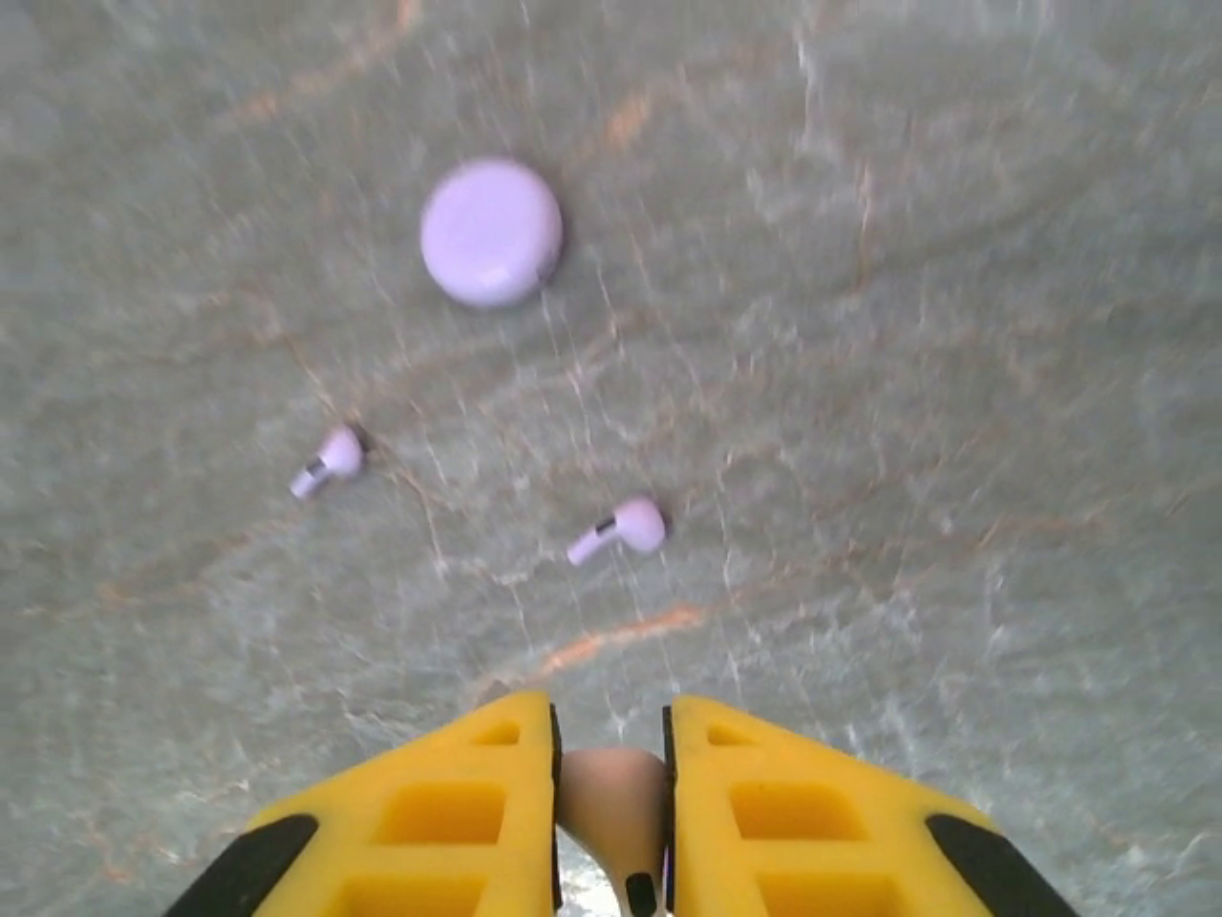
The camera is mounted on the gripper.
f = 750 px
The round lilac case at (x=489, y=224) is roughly 4.9 cm across.
